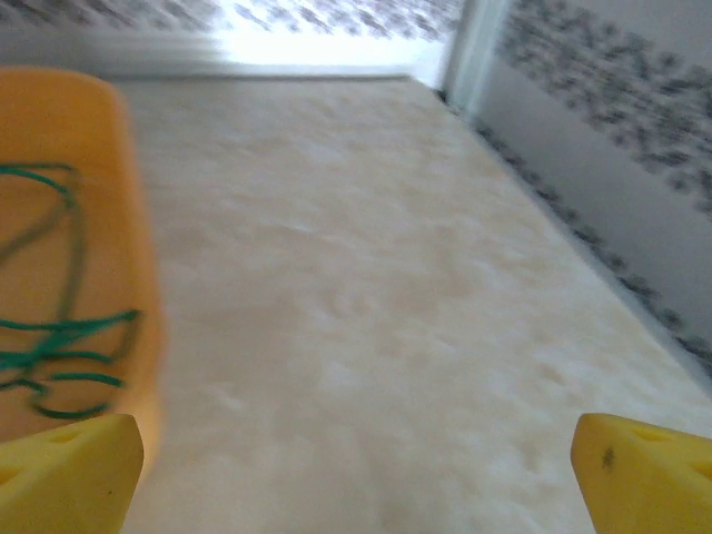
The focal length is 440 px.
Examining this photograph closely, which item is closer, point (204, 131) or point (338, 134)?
point (204, 131)

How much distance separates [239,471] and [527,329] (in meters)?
0.165

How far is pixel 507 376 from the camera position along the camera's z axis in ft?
0.718

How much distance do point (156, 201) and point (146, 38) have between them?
20.7cm

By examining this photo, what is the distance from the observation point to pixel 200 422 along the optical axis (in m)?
0.182

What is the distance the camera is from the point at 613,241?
352mm

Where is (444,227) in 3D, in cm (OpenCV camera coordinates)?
(6.0, -3.0, 29.7)

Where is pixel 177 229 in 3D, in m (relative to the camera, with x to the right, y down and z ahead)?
(-0.106, -0.025, 0.259)

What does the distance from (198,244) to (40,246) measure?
8.0 centimetres

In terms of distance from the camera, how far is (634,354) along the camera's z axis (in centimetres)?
24.1

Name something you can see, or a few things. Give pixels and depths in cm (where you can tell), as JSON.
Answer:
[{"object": "orange tray", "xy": [67, 122], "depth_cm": 25.1}, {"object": "green cable", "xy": [56, 334]}]

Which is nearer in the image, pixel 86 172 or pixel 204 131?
pixel 86 172

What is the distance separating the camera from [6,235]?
9.13 inches

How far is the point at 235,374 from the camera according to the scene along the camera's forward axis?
199 millimetres

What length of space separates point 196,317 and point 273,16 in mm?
321

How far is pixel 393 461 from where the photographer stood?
7.15 inches

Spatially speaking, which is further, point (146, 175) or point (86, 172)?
point (146, 175)

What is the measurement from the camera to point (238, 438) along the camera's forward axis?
0.588 ft
